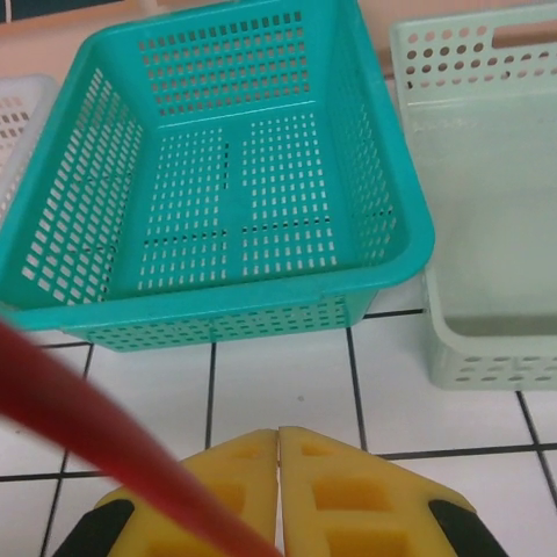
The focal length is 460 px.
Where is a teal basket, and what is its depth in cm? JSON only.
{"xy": [218, 190], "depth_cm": 43.5}
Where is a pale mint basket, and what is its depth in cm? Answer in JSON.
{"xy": [522, 130], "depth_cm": 41.7}
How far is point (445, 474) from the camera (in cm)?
26.5
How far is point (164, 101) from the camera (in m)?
0.491
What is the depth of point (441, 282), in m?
0.338
